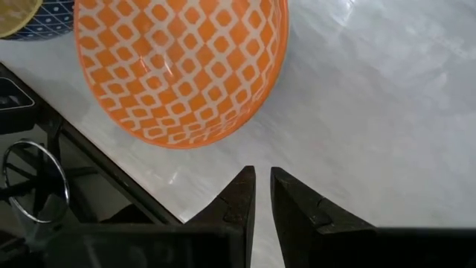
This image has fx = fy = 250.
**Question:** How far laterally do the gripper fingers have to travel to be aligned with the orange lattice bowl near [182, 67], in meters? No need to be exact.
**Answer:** left by 0.05 meters

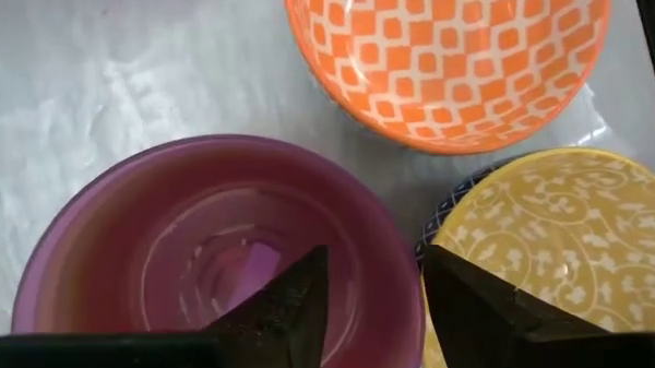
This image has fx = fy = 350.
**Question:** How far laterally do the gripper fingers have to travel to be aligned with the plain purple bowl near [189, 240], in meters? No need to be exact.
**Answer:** left by 0.06 meters

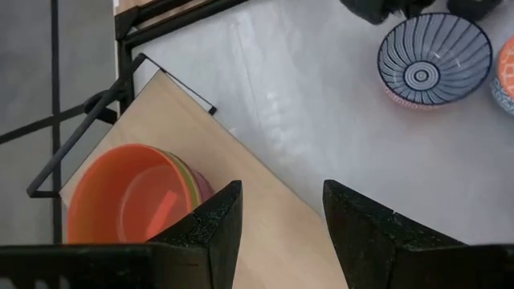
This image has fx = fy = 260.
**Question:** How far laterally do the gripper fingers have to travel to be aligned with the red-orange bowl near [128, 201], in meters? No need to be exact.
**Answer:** left by 0.14 meters

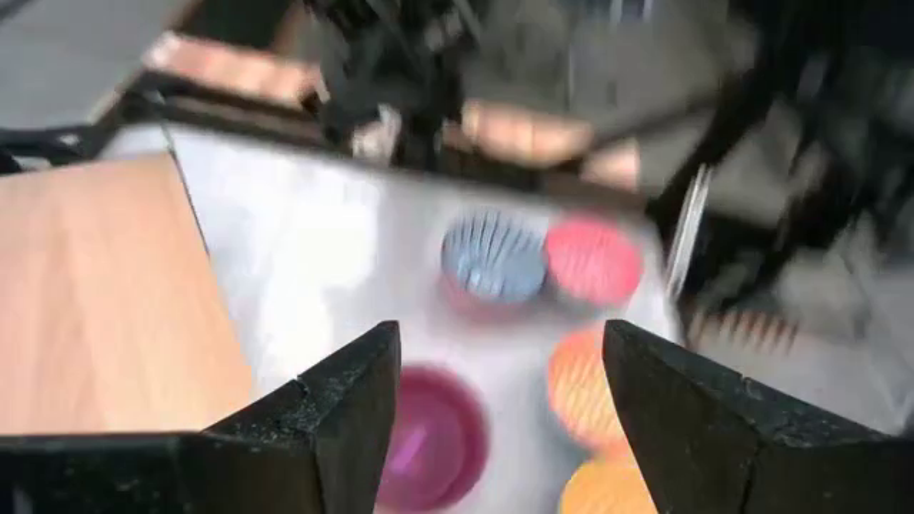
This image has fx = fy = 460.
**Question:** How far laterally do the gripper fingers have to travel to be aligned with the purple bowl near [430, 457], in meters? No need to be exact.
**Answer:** left by 0.04 meters

